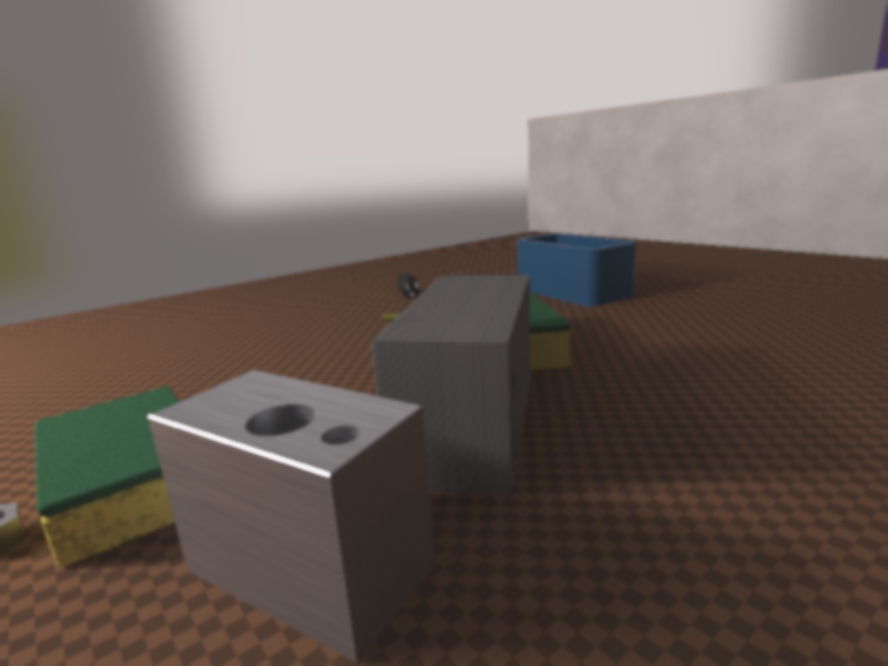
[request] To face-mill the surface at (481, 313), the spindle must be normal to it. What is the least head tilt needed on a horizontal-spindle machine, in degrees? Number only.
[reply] 90
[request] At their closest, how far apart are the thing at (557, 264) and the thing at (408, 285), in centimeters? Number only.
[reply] 13
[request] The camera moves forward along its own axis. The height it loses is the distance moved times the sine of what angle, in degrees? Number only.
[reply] 18
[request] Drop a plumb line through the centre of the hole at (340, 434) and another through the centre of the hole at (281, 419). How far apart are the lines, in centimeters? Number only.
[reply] 3
